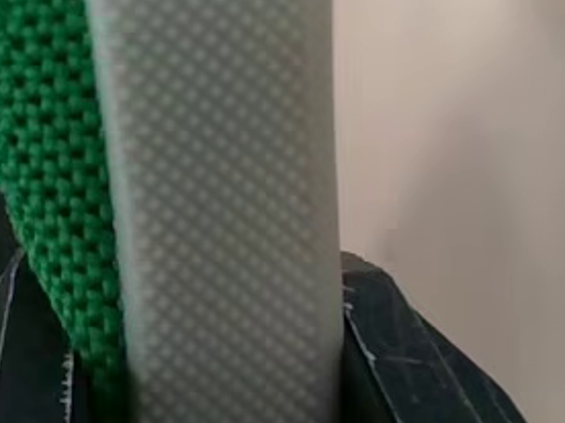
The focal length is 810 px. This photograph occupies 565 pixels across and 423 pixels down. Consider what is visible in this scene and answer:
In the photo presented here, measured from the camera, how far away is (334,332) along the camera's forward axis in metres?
0.067

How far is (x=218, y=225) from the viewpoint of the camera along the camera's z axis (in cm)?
6.1

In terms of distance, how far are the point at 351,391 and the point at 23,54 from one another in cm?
3.8

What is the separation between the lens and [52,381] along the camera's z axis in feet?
0.195

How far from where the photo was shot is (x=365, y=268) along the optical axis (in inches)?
3.21

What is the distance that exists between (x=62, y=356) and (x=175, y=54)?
0.025 m

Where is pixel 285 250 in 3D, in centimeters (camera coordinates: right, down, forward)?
(0.0, 0.3, 6.3)

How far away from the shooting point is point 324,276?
6.5 cm

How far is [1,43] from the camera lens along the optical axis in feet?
0.196

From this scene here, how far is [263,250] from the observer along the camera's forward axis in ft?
0.205

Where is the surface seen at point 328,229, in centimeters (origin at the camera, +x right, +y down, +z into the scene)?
(0.3, 0.1, 6.5)

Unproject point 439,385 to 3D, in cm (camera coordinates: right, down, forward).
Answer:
(1.2, 1.4, 6.6)

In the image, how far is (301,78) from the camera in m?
0.062

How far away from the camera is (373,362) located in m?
0.067

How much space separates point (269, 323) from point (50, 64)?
0.086ft

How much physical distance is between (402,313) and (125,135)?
0.030m
